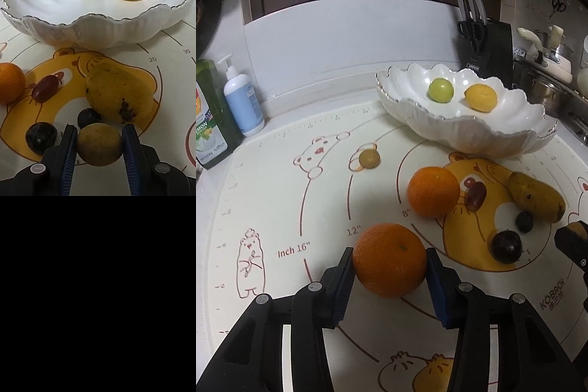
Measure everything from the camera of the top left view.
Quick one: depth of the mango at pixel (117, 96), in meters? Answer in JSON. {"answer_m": 0.150}
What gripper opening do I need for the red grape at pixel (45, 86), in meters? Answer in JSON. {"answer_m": 0.020}
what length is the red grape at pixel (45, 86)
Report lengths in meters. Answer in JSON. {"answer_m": 0.033}
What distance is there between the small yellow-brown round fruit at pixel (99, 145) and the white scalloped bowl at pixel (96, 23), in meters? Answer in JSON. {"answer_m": 0.109}
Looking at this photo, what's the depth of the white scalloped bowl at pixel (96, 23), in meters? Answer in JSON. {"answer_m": 0.173}
